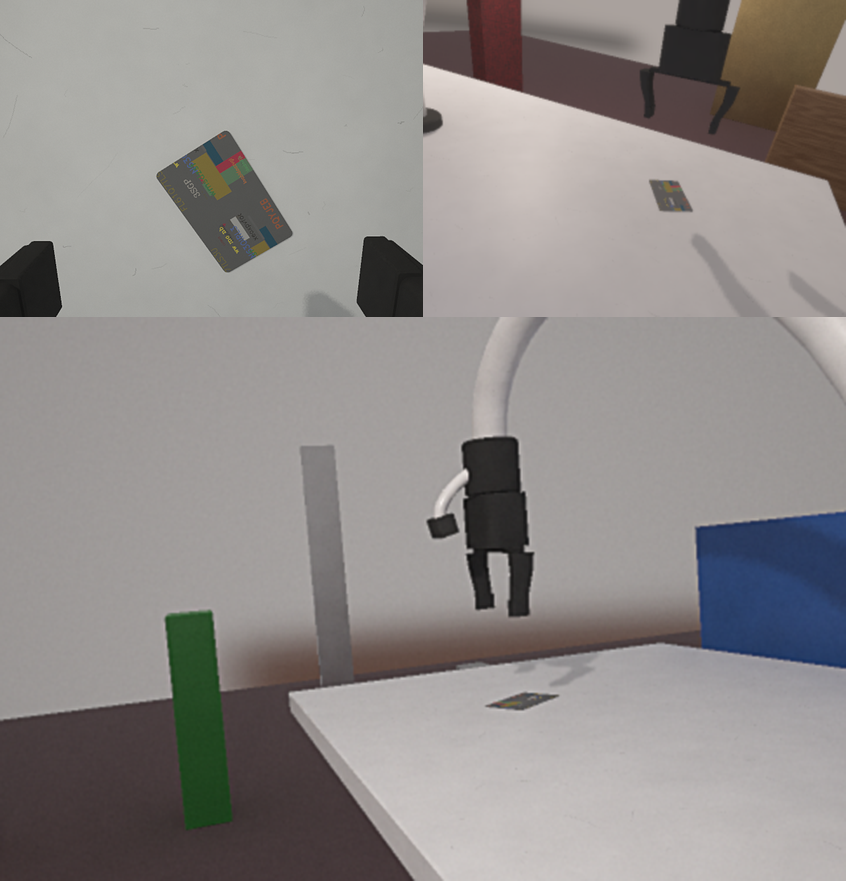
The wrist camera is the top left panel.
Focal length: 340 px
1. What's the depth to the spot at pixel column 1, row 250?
22.1 centimetres
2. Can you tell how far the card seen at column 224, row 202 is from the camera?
21.8 centimetres
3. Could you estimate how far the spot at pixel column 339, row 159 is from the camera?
21.5 centimetres
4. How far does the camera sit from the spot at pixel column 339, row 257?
23.4 centimetres
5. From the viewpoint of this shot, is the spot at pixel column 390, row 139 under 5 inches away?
no
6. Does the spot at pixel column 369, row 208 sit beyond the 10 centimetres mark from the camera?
yes
